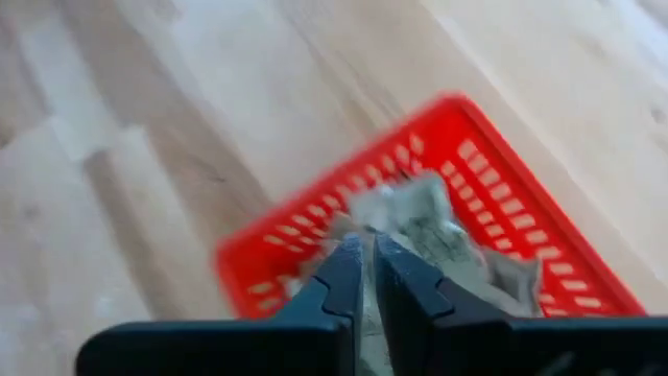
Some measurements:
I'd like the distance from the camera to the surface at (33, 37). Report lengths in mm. 220mm
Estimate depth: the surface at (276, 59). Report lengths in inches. 7.7in
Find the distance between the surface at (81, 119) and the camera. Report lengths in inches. 8.0in
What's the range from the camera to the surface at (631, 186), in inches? 6.3in
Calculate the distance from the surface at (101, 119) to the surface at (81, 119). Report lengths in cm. 1.4cm
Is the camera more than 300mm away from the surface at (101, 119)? no
